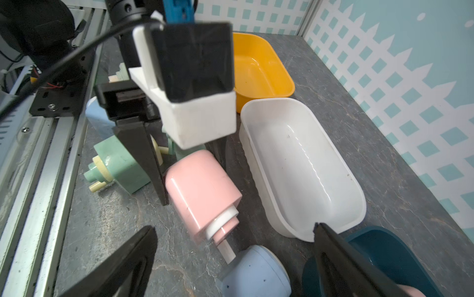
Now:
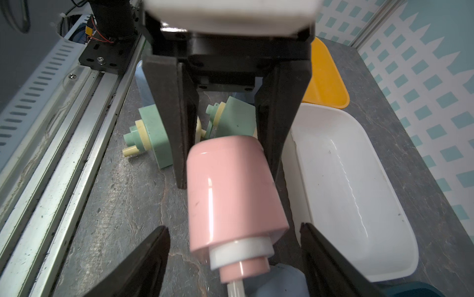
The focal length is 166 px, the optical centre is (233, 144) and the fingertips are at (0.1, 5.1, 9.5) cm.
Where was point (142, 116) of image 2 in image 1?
[97, 152]
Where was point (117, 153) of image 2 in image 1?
[85, 191]
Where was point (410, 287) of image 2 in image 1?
[361, 231]
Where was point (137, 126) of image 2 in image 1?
[95, 162]
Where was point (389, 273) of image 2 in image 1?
[347, 224]
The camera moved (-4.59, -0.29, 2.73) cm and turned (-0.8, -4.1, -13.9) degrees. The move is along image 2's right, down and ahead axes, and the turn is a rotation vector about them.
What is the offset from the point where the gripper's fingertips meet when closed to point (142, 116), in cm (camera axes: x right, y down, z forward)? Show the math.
Match in image 1: (97, 152)
Lens distortion: small
Corrected for the turn = (97, 152) rotated by (0.8, 4.1, 13.9) degrees = (118, 120)
Disparity in x = 118 - 142 = -24 px
Pixels from centre = 118 - 233 = -115 px
Depth = (focal length * move right - pixels from centre * move ahead) / disparity = (166 * (-4.59) - (-115) * 2.73) / (-24) = (-761.94 - (-313.95)) / (-24) = -447.99 / (-24) = 18.7 cm
Right of the camera: about -10.3 cm
Down from the camera: about -2.8 cm
From the fingertips = (right, down, depth) - fingertips = (-10.3, -2.8, 18.7) - (0.1, 5.1, 9.5) = (-10.4, -7.9, 9.2) cm
Between the fingers? no
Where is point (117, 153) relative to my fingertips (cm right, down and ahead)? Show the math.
Match in image 1: (85, 191)
Lens distortion: small, but non-square pixels can throw off triangulation
Depth: about 24.1 cm
Right of the camera = (x - centre x) * depth / focal length = (117 - 233) * 24.1 / 166 = -16.8 cm
Down from the camera = (y - centre y) * depth / focal length = (153 - 144) * 24.1 / 166 = 1.3 cm
From the fingertips = (right, down, depth) - fingertips = (-16.8, 1.3, 24.1) - (0.1, 5.1, 9.5) = (-16.9, -3.8, 14.6) cm
Between the fingers? no
